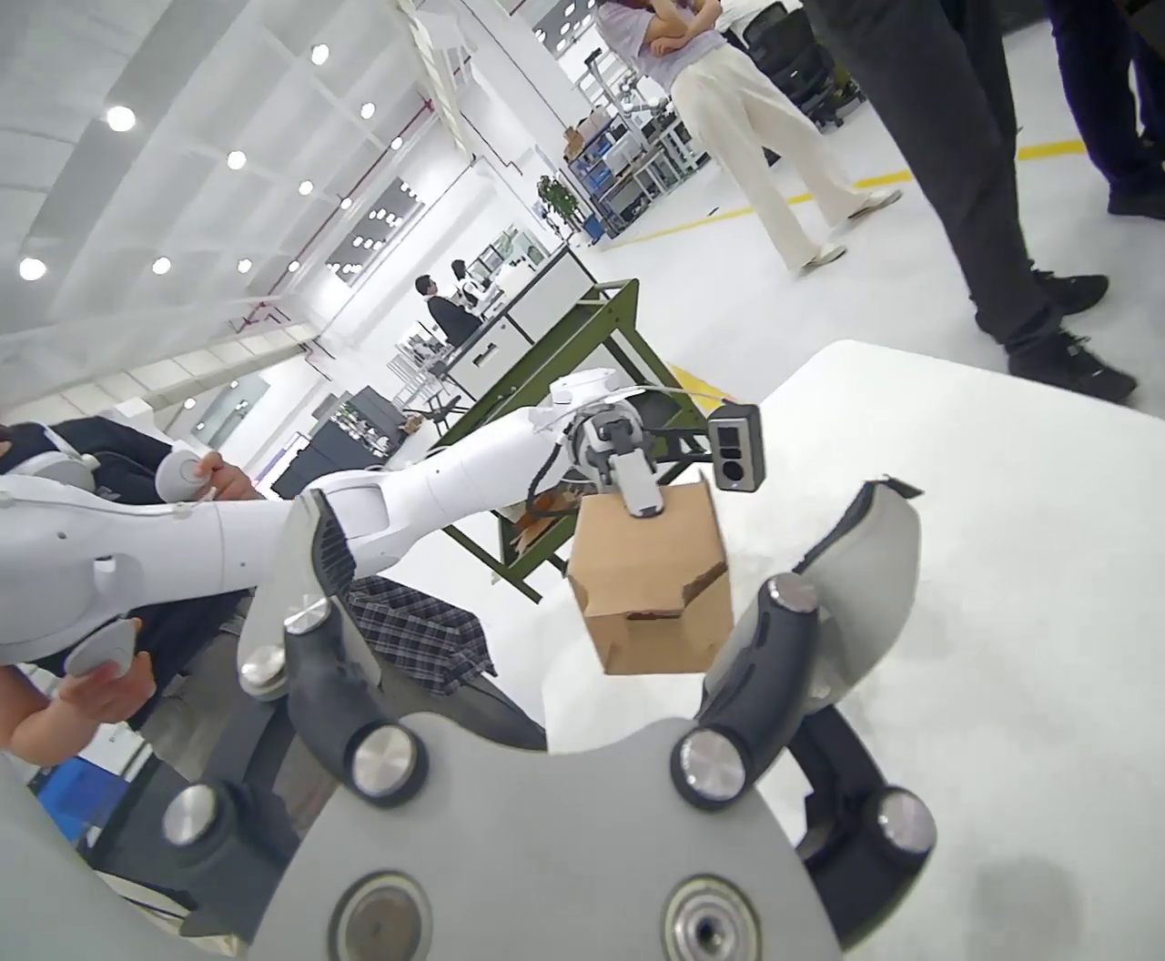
> If I'm looking through this camera, how far away is the carton, in inches?
8.8
> Estimate the carton's real width, not how big it looks in the image. [inches]
3.2
